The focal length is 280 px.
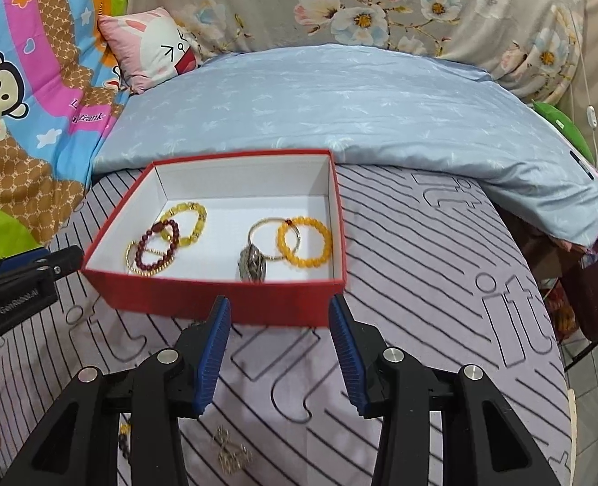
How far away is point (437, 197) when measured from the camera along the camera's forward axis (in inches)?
13.32

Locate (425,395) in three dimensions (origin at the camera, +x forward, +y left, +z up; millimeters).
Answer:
(61, -34, -40)

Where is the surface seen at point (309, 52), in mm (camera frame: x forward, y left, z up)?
(859, -52, 707)

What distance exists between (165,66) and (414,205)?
93.0 cm

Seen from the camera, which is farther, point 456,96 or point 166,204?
point 456,96

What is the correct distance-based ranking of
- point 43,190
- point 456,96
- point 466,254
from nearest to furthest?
point 466,254 → point 43,190 → point 456,96

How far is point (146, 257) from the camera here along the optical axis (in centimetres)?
28.2

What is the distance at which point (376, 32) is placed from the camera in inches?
32.41

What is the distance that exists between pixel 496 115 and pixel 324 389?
75.5cm

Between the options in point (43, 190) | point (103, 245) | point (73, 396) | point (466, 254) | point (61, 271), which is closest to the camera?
point (73, 396)

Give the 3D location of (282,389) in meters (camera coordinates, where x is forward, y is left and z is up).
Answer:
(0.191, 0.011, -0.111)

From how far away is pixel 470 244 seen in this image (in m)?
0.278

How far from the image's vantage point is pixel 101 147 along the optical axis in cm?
43.6

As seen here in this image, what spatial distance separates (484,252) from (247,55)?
40.37 inches

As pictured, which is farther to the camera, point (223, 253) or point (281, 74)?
point (281, 74)

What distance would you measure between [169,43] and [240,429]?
3.628 feet

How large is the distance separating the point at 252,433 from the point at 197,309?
0.109m

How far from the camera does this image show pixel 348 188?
13.94 inches

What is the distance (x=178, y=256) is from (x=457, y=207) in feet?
1.146

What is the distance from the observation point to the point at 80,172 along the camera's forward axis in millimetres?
391

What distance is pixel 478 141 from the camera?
0.408 meters

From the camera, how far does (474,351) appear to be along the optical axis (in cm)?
19.4
